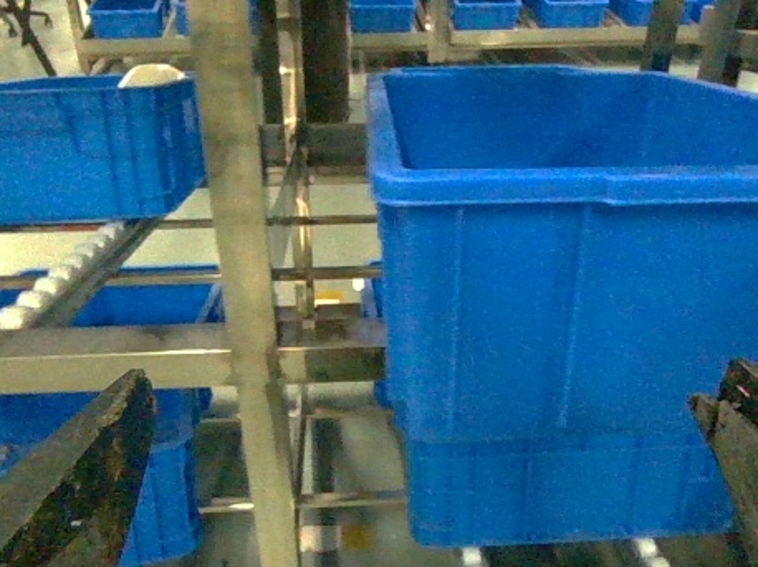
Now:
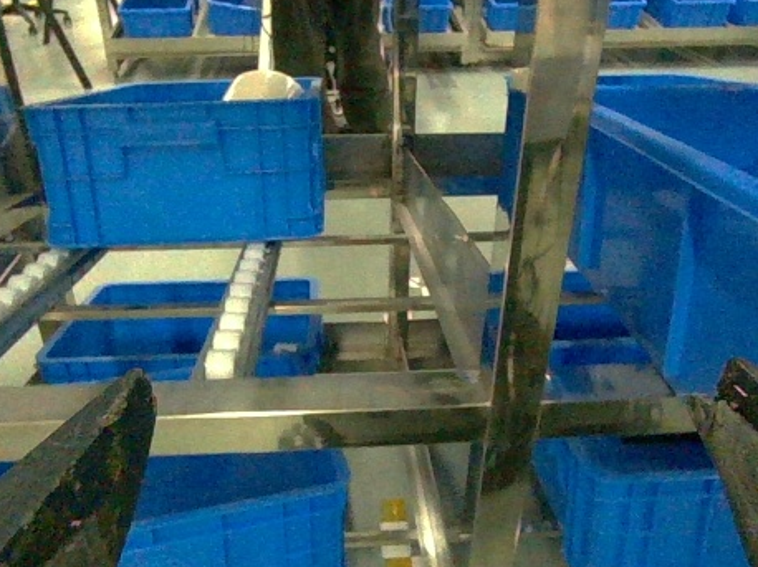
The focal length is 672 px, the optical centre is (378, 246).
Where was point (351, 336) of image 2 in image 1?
hidden
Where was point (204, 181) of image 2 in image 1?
[58, 163]
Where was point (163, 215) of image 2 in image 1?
[22, 195]
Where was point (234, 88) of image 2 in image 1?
[125, 81]
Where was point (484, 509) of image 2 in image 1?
[253, 451]
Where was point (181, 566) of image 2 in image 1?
hidden
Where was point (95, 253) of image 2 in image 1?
out of view
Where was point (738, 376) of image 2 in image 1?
on the gripper
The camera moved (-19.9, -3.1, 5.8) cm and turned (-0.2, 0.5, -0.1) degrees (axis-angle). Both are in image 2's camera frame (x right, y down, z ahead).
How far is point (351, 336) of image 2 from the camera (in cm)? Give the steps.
Match in image 1: hidden, so can't triangulate
Depth by eye ≈ 142.0 cm
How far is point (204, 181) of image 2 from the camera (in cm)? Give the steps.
Match in image 1: (58, 163)
Lens distortion: small
Without the rotation = (58, 163) rotated by (0.2, -0.5, 0.1) degrees = (51, 160)
Parallax in x = 51 − 204 = -153 px
Pixels from centre = 51 − 378 = -327 px
Depth = (focal length × move right − pixels from centre × move ahead) / parallax = (672 × (-19.9) − (-327) × 5.8) / (-153) = (-13372.8 − (-1896.6)) / (-153) = -11476.2 / (-153) = 75.0 cm
